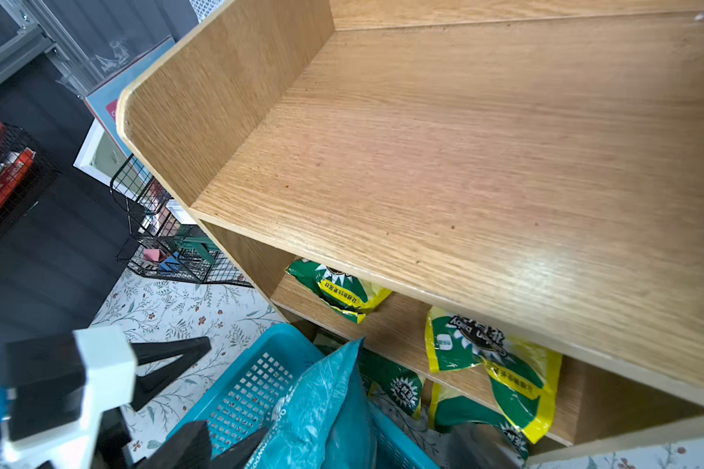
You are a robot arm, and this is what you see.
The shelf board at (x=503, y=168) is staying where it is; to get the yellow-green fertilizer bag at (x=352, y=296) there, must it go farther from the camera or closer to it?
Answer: closer
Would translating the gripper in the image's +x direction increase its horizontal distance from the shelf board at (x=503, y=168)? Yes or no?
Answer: No.
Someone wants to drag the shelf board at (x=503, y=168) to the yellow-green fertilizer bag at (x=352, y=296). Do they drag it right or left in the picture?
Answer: left
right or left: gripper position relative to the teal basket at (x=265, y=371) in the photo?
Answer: right
